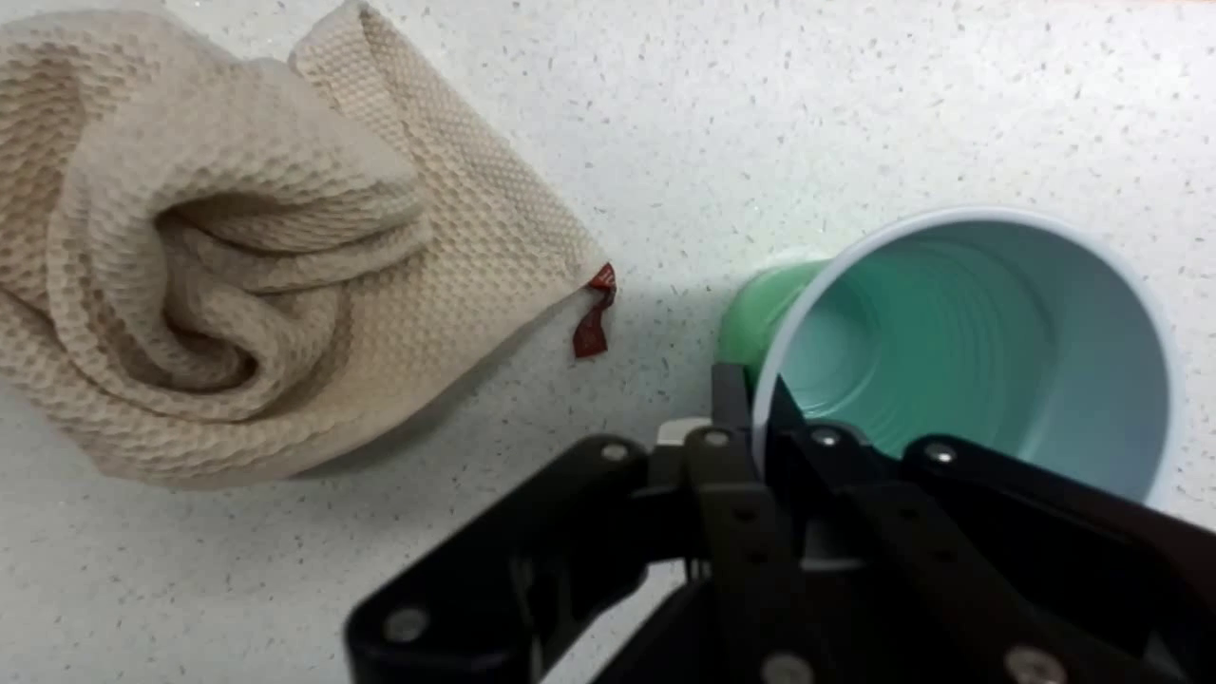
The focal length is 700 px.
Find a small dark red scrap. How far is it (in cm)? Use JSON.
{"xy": [593, 318], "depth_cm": 26.2}
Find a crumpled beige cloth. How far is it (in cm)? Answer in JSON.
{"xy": [266, 285], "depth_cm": 23.6}
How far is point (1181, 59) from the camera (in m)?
0.245
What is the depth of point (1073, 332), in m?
0.168
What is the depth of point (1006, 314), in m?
0.186
